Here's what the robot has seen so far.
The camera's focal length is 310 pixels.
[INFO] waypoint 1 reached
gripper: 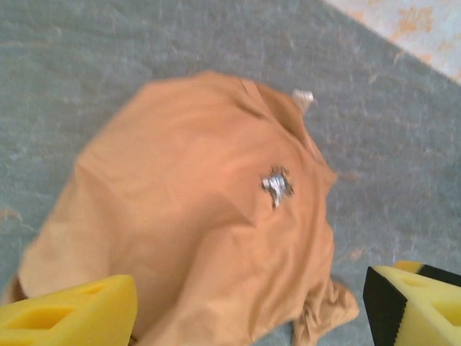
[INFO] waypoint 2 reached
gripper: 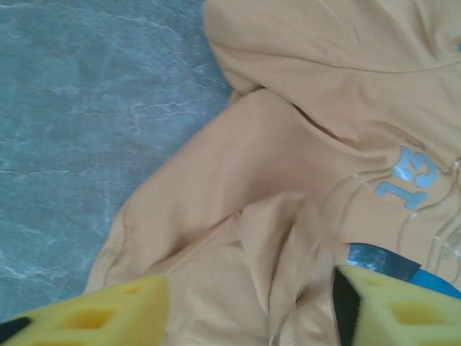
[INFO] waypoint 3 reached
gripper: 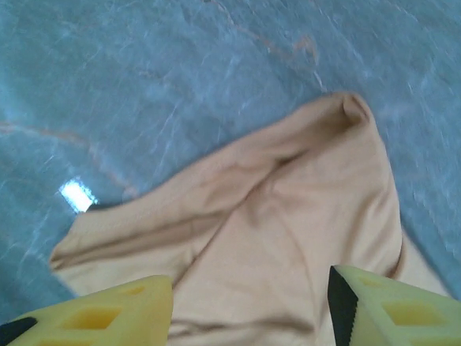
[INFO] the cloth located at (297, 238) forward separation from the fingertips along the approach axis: 9.5 cm
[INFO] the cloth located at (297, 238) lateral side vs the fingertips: right
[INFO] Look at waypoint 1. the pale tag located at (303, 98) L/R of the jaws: right
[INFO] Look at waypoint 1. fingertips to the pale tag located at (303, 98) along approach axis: 34.0 cm
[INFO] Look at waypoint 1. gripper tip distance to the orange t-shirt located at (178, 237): 23.0 cm
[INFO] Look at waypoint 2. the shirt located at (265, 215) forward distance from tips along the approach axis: 9.2 cm
